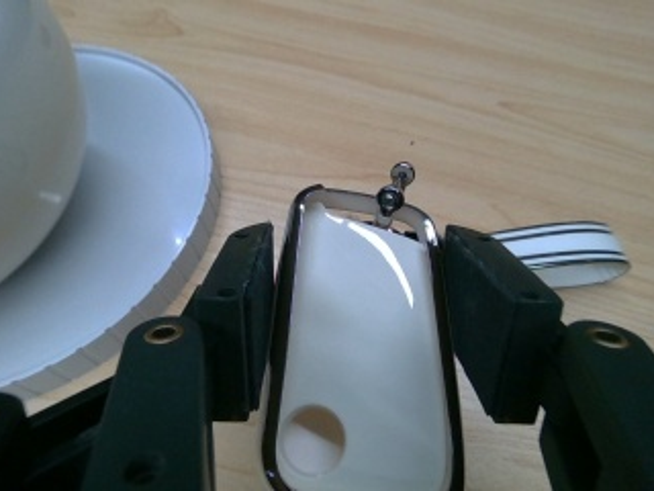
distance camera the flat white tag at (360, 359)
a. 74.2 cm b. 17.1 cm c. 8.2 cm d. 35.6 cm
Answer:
c
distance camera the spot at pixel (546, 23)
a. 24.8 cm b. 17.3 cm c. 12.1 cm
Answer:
a
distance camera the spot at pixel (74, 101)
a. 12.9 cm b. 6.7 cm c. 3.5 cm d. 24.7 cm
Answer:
a
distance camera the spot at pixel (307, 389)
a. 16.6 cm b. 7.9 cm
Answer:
b
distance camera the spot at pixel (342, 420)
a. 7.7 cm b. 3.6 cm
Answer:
a
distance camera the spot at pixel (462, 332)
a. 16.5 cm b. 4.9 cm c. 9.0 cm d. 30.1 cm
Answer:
c
